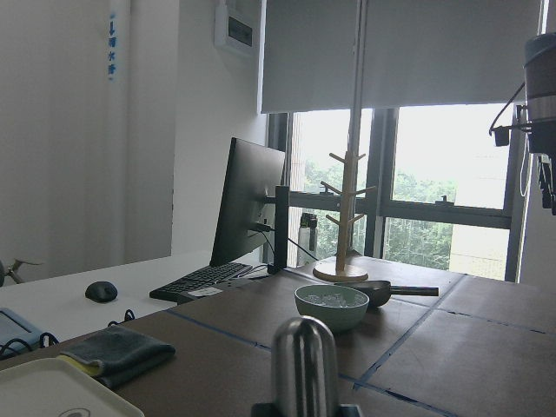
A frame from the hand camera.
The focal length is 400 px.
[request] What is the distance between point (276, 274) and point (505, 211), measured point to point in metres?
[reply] My estimate is 1.99 m.
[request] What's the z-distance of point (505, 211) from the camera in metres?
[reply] Its depth is about 2.49 m.
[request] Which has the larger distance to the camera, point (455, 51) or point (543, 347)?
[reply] Point (455, 51) lies farther out.
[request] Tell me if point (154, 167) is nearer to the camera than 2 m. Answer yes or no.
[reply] no
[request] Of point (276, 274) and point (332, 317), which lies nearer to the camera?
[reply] That's point (332, 317).
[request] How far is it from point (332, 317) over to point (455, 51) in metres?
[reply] About 2.25 m apart.
